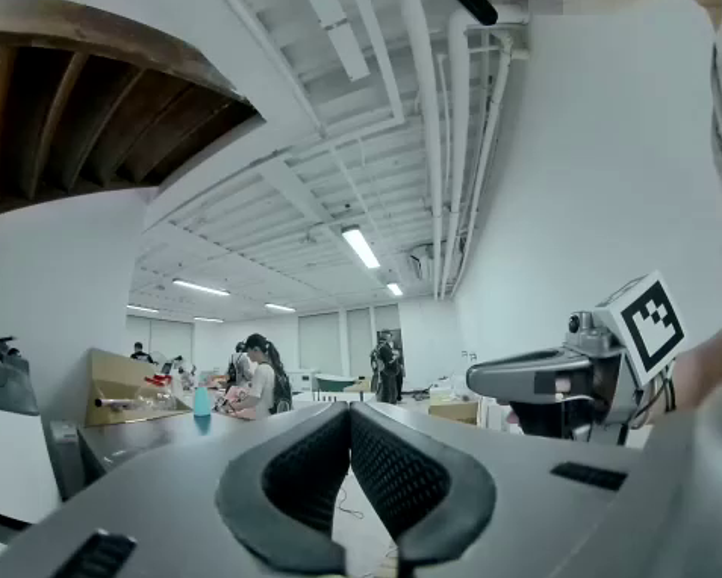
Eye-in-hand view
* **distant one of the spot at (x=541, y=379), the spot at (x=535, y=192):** spot at (x=535, y=192)
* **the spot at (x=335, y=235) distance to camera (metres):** 2.60
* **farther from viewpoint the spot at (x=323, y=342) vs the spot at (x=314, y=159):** spot at (x=323, y=342)
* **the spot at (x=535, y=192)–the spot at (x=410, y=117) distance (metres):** 0.98
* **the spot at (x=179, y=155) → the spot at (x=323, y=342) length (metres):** 4.78
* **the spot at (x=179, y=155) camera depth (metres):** 1.30
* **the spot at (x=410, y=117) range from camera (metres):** 1.40
